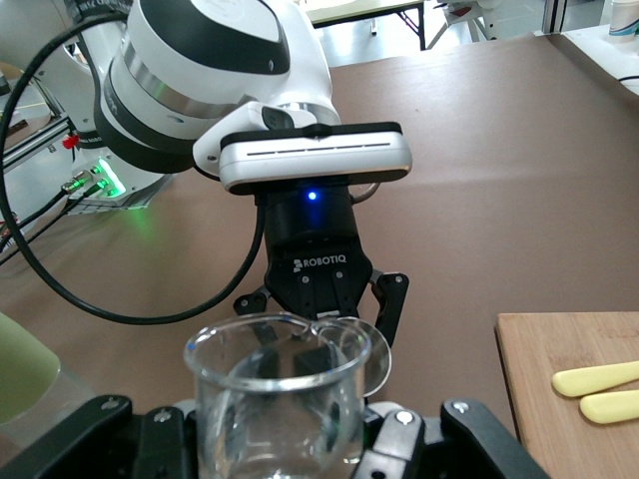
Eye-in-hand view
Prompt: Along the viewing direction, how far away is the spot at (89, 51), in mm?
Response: 495 millimetres

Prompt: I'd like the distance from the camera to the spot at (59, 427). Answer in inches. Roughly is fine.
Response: 4 inches

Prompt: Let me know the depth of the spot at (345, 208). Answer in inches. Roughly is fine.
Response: 10 inches

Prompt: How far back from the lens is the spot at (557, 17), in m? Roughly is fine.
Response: 1.06 metres

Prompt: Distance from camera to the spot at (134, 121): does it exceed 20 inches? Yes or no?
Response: No

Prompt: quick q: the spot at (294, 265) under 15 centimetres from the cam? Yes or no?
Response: No

